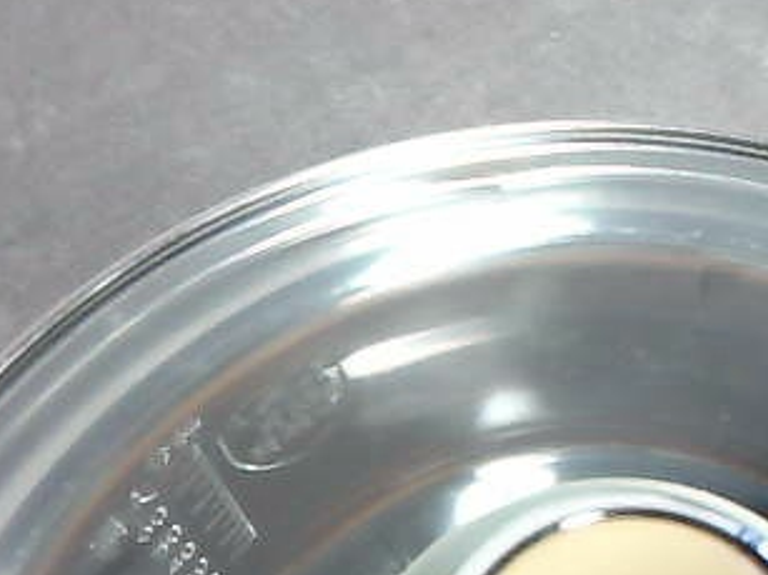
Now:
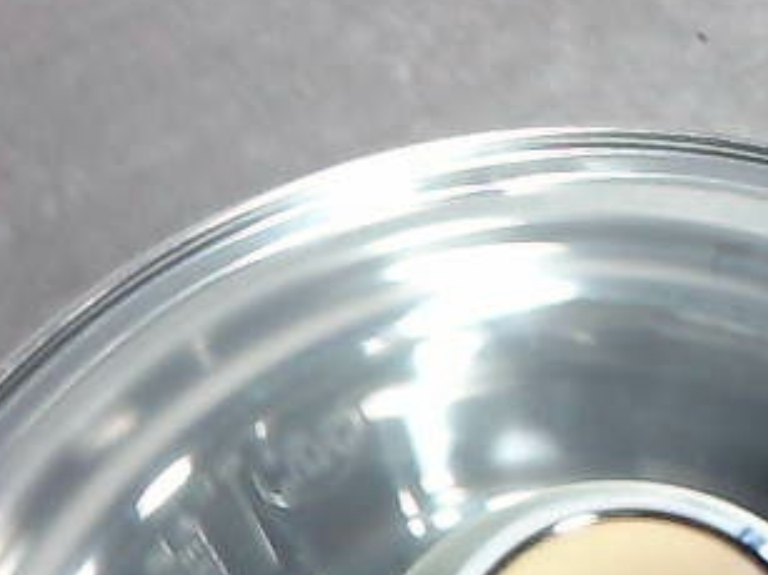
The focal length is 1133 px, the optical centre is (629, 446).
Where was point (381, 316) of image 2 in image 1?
[346, 256]
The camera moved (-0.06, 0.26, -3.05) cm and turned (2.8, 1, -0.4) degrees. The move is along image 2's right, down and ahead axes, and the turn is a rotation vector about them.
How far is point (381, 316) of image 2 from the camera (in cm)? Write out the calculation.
Same point in image 1: (346, 256)
Lens distortion: small
Without the rotation = (346, 256) rotated by (-2.8, -1, 0.4) degrees = (328, 310)
Shift in x = 328 - 381 = -53 px
Pixels from centre = 328 - 629 = -301 px
Depth = (focal length * move right - pixels from centre * move ahead) / shift = (1133 * (-0.06) - (-301) * (-3.05)) / (-53) = (-67.98 - 918.05) / (-53) = -986.03 / (-53) = 18.6 cm
